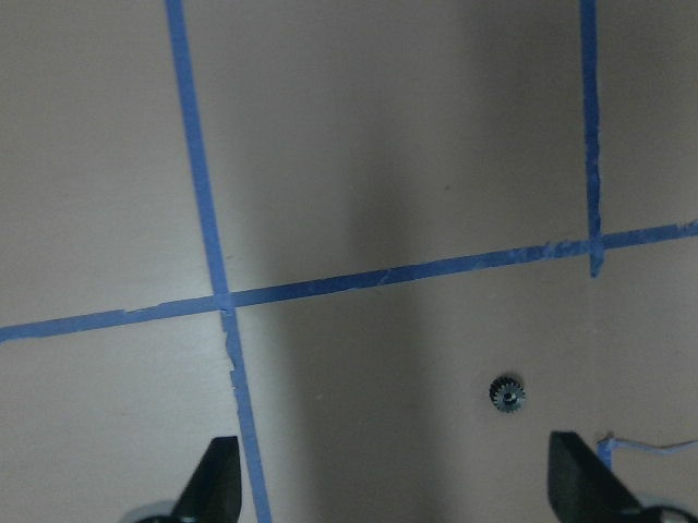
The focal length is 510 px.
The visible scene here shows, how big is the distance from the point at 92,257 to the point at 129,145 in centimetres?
7.4

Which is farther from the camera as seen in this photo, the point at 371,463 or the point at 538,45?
the point at 371,463

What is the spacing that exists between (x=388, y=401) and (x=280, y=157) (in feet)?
0.577

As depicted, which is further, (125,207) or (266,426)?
(266,426)

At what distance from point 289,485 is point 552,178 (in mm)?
271

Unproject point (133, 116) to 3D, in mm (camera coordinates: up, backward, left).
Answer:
(89, -305, 131)

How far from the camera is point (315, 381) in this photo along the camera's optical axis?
338 mm

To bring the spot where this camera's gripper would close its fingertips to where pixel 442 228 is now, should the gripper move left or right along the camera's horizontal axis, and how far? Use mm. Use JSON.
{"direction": "right", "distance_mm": 45}

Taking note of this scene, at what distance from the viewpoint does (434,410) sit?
1.132 ft

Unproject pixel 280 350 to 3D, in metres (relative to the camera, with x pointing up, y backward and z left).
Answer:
(-0.057, -0.333, 0.047)

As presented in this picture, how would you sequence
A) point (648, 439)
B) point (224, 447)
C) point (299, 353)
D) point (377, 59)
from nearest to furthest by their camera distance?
1. point (224, 447)
2. point (377, 59)
3. point (299, 353)
4. point (648, 439)

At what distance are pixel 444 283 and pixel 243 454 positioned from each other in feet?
0.587

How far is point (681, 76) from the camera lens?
0.315 m

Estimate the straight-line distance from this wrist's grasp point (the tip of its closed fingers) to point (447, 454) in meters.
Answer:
0.212

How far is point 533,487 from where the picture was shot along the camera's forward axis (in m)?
0.358

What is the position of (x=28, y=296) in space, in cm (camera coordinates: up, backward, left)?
(-2.1, -32.0, 20.5)

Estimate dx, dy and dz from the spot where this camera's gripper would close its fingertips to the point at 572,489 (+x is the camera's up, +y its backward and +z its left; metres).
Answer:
(0.000, 0.031, -0.044)

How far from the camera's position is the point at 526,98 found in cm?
31.3

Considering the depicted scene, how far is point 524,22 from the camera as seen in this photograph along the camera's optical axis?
0.305 m

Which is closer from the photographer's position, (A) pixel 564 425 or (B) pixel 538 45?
(B) pixel 538 45

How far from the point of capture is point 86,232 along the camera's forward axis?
31.5cm

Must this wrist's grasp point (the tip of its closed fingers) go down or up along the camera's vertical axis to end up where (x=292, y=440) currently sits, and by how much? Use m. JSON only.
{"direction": "down", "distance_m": 0.063}

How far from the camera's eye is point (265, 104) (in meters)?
0.307

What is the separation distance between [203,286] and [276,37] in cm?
15.9

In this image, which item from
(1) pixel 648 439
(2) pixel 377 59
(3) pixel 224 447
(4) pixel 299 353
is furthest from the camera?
(1) pixel 648 439

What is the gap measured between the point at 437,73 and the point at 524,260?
0.429ft

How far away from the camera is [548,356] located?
1.122ft
